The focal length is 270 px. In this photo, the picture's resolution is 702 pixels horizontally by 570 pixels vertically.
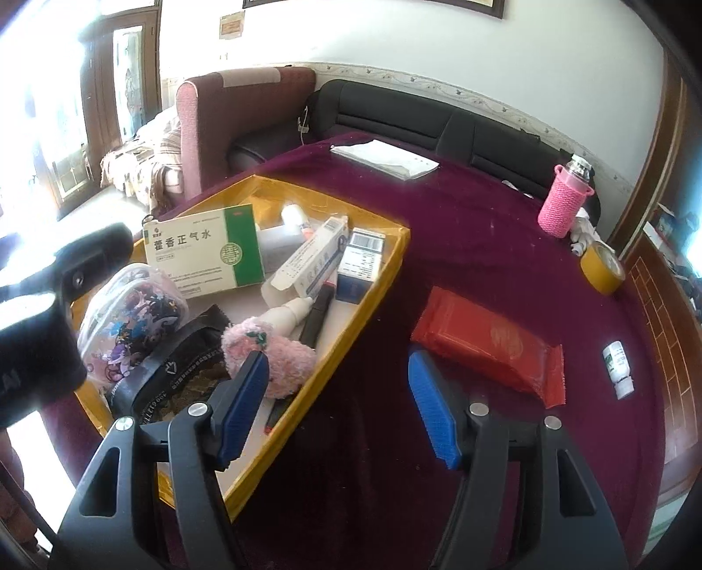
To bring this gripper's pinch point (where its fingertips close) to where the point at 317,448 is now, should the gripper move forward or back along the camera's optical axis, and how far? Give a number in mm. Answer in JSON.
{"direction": "forward", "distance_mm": 31}

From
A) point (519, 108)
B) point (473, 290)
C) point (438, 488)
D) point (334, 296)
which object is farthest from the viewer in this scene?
point (519, 108)

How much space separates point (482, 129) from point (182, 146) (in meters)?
1.56

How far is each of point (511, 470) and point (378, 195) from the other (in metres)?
0.40

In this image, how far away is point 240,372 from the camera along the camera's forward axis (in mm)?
96

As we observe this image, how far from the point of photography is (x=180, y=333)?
0.16m

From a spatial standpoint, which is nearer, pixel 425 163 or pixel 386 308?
pixel 386 308

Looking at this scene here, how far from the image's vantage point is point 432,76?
3.845 feet

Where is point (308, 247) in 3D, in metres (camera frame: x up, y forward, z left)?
(0.037, 0.254, 0.028)

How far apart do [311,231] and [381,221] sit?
78 millimetres

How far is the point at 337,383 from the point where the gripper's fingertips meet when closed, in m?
0.08

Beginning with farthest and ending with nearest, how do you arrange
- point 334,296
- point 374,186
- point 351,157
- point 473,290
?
point 351,157 > point 374,186 > point 473,290 > point 334,296

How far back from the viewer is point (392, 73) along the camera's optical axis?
4.125ft

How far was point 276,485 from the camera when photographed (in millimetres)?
138

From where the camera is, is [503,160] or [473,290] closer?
[473,290]

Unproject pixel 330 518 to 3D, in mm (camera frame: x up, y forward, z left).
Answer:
(-148, 126, 4)

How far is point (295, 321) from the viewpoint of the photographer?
21.2cm

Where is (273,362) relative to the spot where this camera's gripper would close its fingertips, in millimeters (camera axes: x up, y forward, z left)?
(-7, 20, 38)

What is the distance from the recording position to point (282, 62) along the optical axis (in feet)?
4.78

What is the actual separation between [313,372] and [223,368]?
0.07 m

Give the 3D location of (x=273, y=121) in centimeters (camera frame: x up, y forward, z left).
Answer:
(95.5, 131.4, 37.1)

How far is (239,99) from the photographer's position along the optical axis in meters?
1.04

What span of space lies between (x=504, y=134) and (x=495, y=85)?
0.35 meters

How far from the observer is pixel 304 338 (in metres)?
0.20

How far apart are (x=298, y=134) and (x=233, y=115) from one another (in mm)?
397

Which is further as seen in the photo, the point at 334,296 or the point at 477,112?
the point at 477,112

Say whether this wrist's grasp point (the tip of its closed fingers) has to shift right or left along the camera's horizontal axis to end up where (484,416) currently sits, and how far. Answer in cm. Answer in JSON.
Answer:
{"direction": "right", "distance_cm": 4.4}
